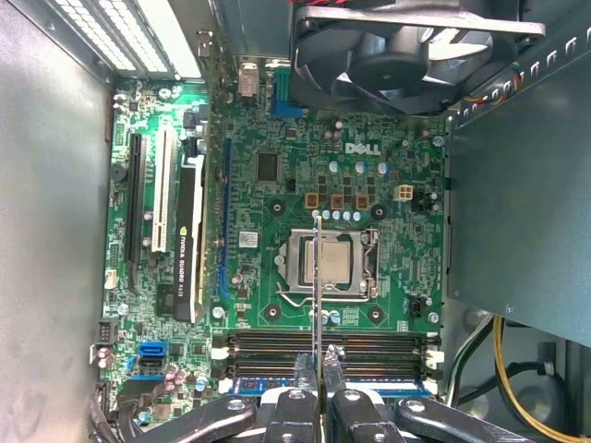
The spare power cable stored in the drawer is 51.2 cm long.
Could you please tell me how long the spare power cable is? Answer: 51.2 cm
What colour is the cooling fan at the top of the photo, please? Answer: The cooling fan is black.
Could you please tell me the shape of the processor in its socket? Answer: The processor looks square.
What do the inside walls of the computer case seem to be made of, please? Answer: Grey metal
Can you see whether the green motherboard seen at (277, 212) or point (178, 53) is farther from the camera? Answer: green motherboard seen at (277, 212)
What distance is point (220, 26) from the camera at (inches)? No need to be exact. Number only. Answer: 8
